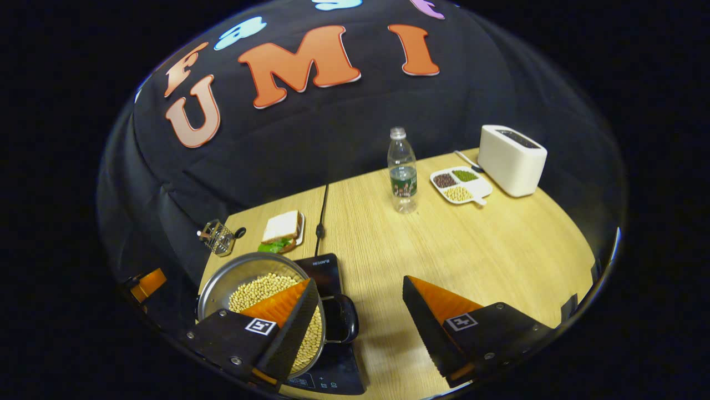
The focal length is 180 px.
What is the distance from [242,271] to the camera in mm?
270

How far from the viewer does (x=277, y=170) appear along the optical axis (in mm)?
605

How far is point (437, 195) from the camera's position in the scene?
1.461ft

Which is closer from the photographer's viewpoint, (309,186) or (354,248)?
(354,248)

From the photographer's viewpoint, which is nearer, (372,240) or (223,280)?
(223,280)

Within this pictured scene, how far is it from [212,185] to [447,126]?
1048mm

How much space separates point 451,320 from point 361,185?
20.83 inches

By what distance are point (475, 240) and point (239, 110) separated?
2.532 ft

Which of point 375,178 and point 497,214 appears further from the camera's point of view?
point 375,178

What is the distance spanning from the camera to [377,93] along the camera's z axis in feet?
1.49

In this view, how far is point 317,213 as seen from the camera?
0.51 metres

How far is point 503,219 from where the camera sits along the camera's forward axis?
1.035 feet

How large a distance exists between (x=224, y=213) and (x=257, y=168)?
18.02 inches

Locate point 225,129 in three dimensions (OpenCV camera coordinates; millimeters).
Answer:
(-452, -294, 443)

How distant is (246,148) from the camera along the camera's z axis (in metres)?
0.52

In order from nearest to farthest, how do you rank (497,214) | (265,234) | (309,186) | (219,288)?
(219,288) → (497,214) → (265,234) → (309,186)

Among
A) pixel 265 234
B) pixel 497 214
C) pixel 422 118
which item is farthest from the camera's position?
pixel 422 118

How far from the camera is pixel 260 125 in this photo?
0.47 metres

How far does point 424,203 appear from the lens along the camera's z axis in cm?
43.6

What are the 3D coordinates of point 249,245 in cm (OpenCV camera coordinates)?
(-32.2, 14.2, 45.8)

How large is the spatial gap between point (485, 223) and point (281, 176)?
0.68m

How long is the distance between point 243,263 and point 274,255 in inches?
3.13

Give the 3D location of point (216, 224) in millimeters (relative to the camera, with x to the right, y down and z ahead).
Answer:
(-435, 71, 429)
